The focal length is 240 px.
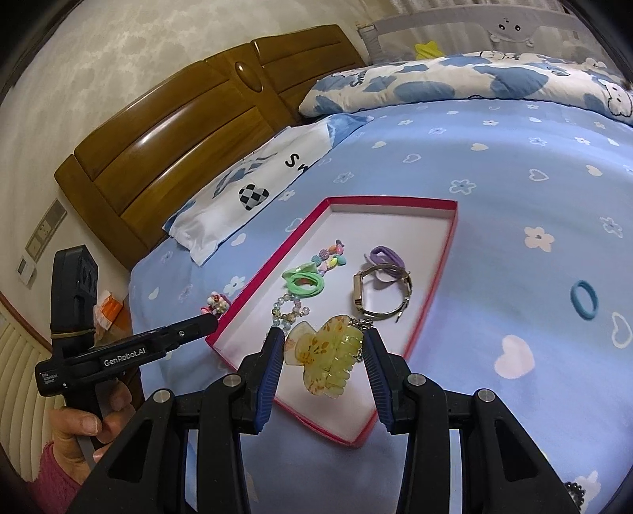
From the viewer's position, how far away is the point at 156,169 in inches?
26.33

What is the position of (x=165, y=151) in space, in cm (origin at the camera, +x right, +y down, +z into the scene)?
(-56.5, -43.4, 67.0)

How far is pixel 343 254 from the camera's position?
0.319 meters

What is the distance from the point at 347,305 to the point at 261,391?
0.188 meters

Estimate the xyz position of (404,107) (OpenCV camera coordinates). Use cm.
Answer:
(28.9, -57.3, 67.7)

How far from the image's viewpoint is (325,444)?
6.26 inches

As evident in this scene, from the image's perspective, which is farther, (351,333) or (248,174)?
(248,174)

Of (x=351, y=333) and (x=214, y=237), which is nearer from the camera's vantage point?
(x=351, y=333)

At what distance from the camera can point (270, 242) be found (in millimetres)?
426

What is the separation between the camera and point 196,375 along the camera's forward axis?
0.267m

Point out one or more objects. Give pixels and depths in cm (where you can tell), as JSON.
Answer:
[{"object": "wooden headboard", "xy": [190, 135], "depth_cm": 71.3}, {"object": "folded quilt", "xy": [455, 79]}, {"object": "red-rimmed white tray", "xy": [415, 237], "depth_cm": 28.3}, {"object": "blue hair tie", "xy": [584, 299]}]

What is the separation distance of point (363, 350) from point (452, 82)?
2.999 feet

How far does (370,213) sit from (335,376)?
28.2cm

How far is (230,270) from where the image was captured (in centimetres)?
41.5

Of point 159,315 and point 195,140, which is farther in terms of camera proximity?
point 195,140

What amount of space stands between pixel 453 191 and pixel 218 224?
19.09 inches

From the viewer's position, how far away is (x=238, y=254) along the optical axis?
0.446 m

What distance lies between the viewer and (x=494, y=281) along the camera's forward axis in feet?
0.641
